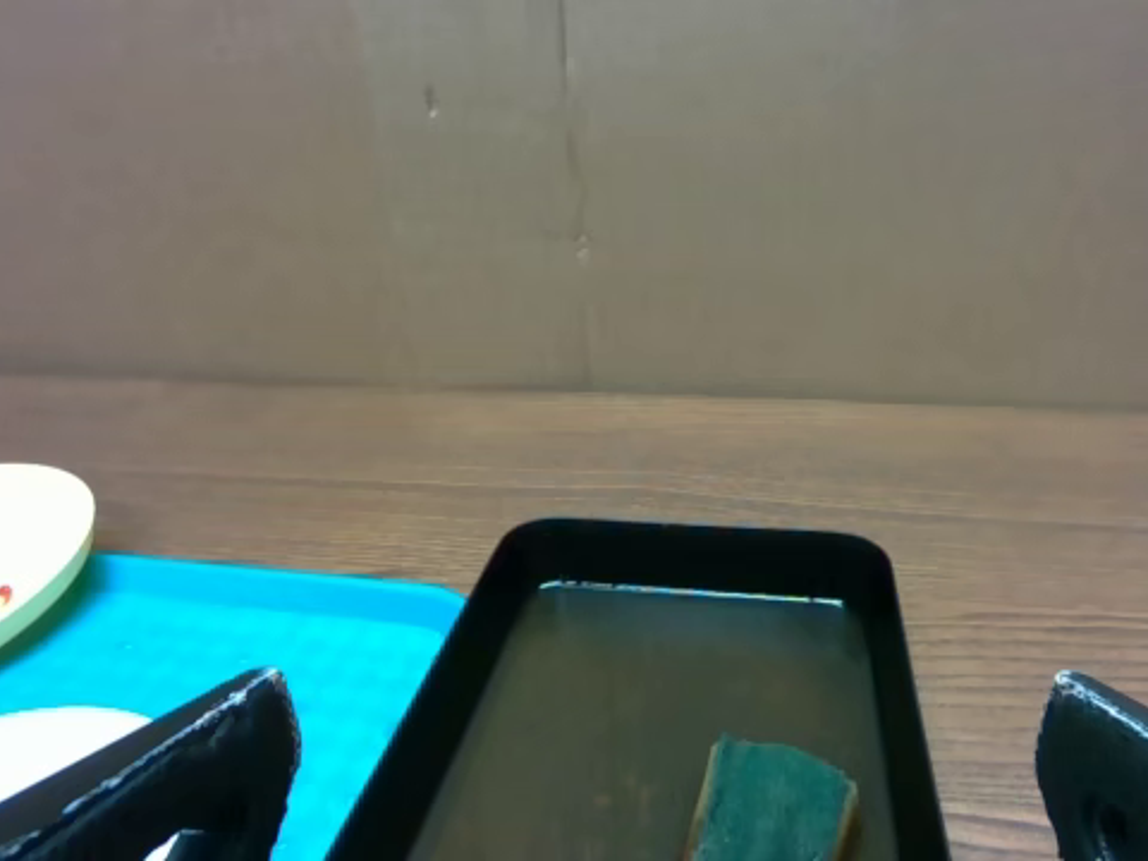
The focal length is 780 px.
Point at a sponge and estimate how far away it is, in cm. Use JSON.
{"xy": [771, 802], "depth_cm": 25.2}
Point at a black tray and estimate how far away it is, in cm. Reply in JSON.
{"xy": [620, 551], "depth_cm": 39.1}
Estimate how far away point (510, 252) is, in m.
0.60
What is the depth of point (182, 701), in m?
0.34
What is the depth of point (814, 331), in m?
0.59
